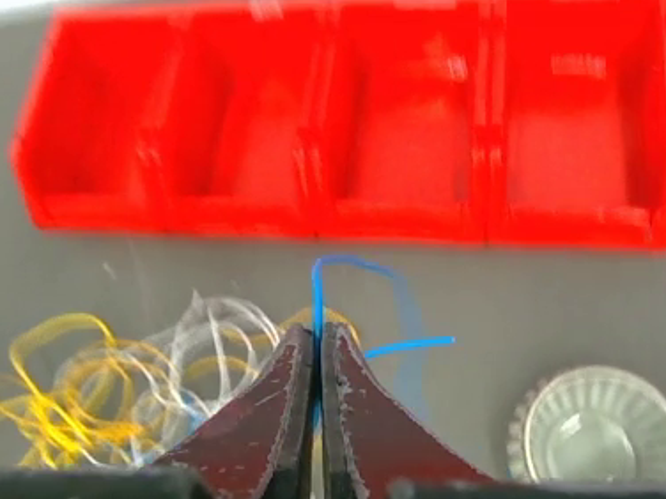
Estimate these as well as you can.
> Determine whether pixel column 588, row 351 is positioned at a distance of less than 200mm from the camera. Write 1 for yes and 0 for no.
0
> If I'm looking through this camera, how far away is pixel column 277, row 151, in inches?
22.7in.
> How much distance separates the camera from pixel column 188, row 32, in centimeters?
54.8cm.
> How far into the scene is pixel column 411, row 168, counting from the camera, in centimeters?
54.6cm.
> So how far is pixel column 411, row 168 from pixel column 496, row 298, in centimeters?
12.3cm.
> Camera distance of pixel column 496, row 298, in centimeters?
49.6cm.
